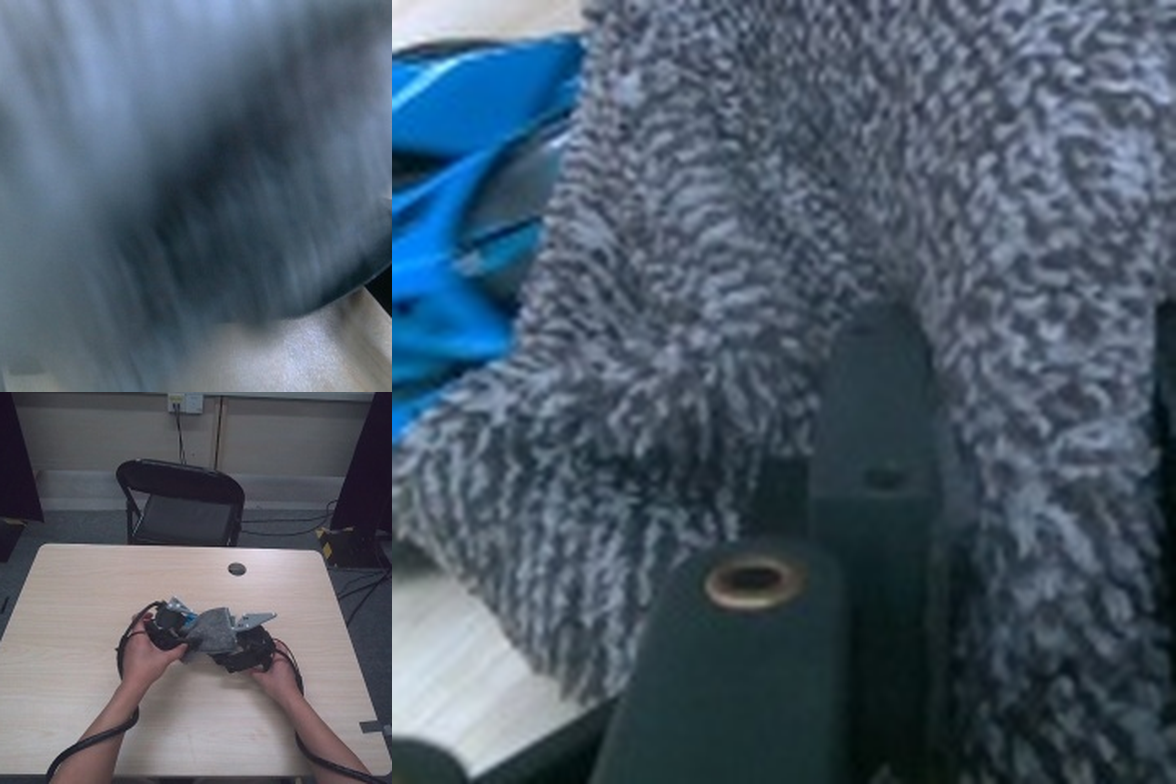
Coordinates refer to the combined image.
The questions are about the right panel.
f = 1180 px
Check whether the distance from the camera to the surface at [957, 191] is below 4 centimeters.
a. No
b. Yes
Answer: a.
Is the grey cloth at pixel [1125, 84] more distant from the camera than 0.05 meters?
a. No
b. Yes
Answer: b.
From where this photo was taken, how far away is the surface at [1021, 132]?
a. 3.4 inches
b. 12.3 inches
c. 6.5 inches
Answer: a.
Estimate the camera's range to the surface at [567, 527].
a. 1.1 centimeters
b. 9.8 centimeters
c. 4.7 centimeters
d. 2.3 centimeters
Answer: b.
